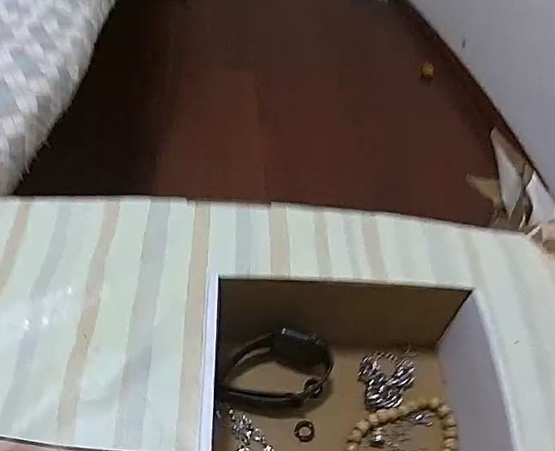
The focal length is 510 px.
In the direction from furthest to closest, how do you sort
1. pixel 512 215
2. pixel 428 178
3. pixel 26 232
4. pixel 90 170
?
pixel 428 178
pixel 90 170
pixel 512 215
pixel 26 232

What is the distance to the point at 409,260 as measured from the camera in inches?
16.90

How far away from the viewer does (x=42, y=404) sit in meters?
0.29

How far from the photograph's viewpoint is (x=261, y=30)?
5.917 ft

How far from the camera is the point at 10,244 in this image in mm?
391

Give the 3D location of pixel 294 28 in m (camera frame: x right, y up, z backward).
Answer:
(0.094, 0.749, -1.846)

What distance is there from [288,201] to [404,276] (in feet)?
2.39

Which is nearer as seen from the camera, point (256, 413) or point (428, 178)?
point (256, 413)

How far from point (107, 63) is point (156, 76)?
7.42 inches

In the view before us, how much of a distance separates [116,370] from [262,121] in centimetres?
110.0

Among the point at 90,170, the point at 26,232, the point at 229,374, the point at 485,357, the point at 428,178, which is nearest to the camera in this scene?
the point at 485,357

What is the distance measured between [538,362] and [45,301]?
397 millimetres

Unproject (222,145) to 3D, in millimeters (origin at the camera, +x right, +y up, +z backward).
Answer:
(-130, 200, -1255)

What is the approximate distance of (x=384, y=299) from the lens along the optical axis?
32.5cm

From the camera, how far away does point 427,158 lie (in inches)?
52.78

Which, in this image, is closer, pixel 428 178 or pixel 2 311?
pixel 2 311

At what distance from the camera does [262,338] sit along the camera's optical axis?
1.076 feet

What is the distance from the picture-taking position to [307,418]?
314mm

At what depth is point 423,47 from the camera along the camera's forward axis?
189.9 cm

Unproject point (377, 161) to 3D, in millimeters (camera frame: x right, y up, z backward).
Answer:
(258, 170, -1293)

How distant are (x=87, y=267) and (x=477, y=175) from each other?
119.2 cm

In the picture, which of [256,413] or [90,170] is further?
[90,170]

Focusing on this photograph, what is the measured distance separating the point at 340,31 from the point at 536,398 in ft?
5.80
